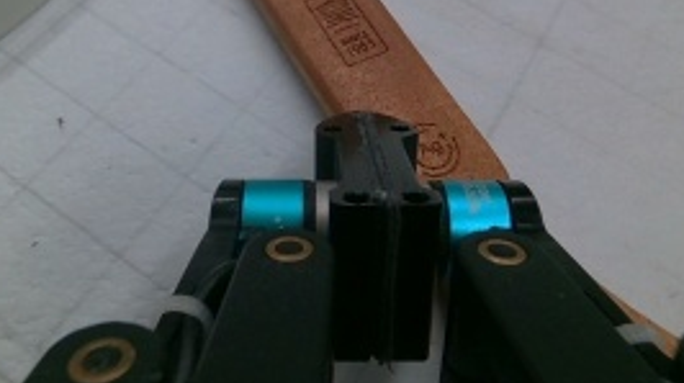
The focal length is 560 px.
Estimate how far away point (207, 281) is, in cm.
6.8
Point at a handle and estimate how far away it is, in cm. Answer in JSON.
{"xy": [361, 62], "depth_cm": 11.3}
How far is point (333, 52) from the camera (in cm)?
11.7
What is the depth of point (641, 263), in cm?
11.3
